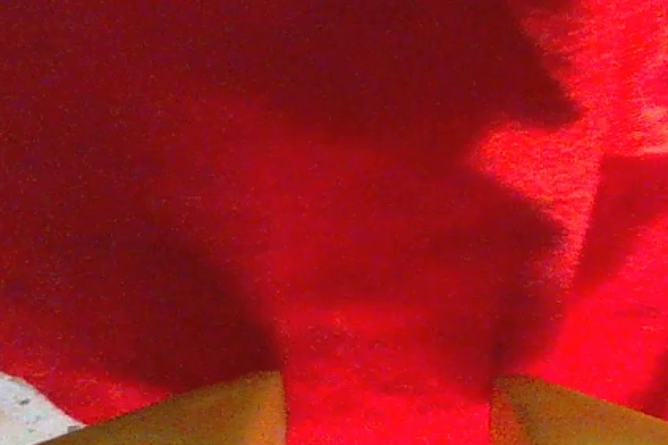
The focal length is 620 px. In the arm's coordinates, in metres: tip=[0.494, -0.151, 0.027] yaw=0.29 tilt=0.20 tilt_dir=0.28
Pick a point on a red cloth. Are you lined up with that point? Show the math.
Red cloth: pixel (387, 102)
Going straight down, the gripper lands at: (378, 371)
Offset right in the image: about 0.001 m
Offset up in the image: about 0.047 m
Image right, in the arm's axes = (cos(yaw), sin(yaw)) = (cos(0.29), sin(0.29)) = (0.958, 0.286)
Image up, in the arm's axes = (-sin(yaw), cos(yaw)) = (-0.286, 0.958)
Move = offset right * image right + offset up * image up = 0.001 * (0.958, 0.286) + 0.047 * (-0.286, 0.958) = (-0.012, 0.045) m
Goal = tip + move = (0.494, -0.151) + (-0.012, 0.045) = (0.482, -0.106) m
Distance to move = sqrt((-0.012)^2 + 0.045^2) = 0.047 m
Lined up (within 0.02 m)? 0.047 >= 0.02, so no
